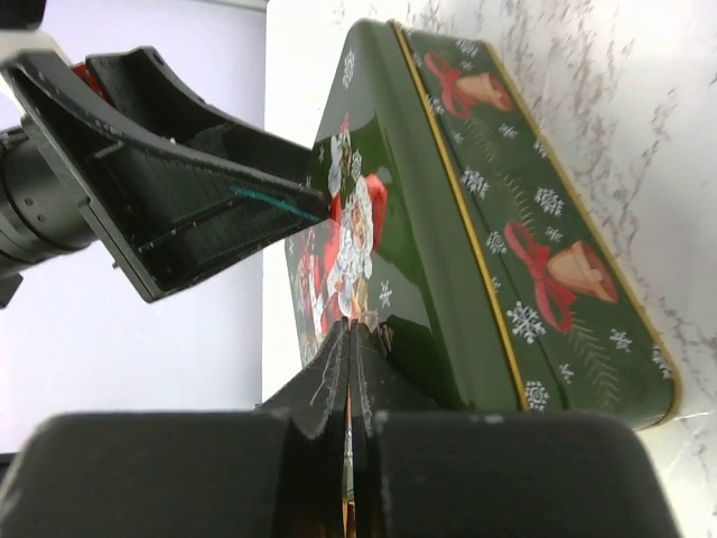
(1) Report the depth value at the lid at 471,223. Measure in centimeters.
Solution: 12.6cm.
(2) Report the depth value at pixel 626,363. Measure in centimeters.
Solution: 11.6cm.
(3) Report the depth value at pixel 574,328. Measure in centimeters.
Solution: 11.7cm.
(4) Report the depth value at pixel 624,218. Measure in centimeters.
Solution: 13.4cm.
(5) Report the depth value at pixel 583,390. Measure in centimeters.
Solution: 10.7cm.
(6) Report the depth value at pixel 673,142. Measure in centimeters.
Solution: 12.0cm.
